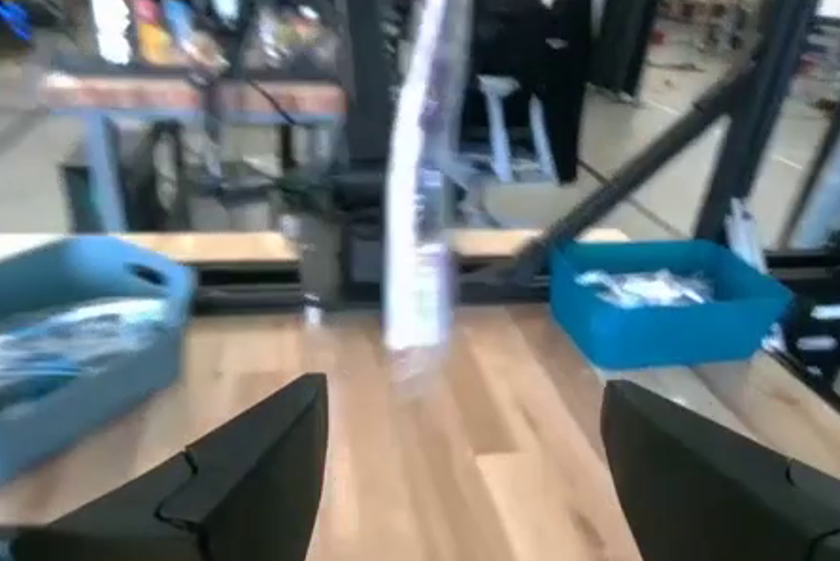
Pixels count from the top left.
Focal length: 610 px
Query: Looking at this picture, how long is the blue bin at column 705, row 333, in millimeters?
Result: 202
